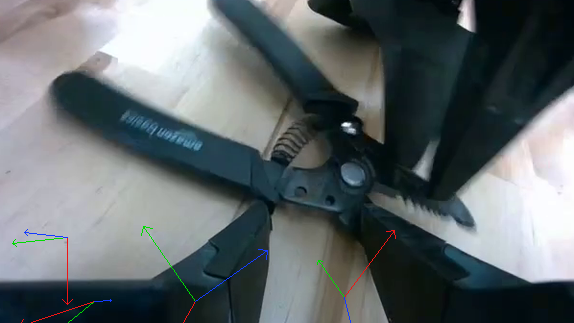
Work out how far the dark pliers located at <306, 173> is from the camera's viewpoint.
Approximately 11 centimetres
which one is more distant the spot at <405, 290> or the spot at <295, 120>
The spot at <295, 120>
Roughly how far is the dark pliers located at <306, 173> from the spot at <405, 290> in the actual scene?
Approximately 5 centimetres
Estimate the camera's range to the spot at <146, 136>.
Approximately 11 centimetres
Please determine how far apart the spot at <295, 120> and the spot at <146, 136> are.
Approximately 6 centimetres
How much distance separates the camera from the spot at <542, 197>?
Approximately 14 centimetres
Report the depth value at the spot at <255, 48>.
Approximately 13 centimetres
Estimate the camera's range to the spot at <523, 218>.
Approximately 13 centimetres
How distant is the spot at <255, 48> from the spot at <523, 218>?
Approximately 14 centimetres
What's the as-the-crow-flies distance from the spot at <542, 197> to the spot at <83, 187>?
Approximately 19 centimetres
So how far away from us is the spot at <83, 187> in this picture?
Approximately 10 centimetres
